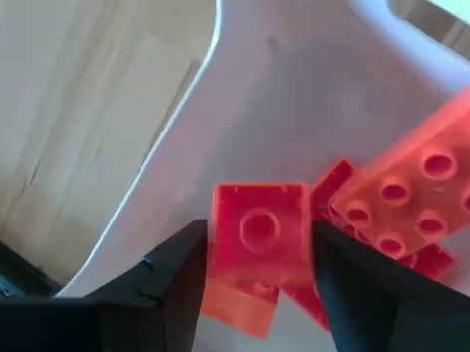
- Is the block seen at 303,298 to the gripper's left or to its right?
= right
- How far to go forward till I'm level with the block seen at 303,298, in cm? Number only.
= 2.4
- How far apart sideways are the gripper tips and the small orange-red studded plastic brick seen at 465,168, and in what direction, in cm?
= right: 5.6
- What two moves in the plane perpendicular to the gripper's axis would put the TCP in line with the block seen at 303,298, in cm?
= right: 2.2, then down: 4.6
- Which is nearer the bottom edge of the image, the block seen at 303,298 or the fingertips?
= the block seen at 303,298
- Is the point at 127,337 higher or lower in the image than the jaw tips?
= lower
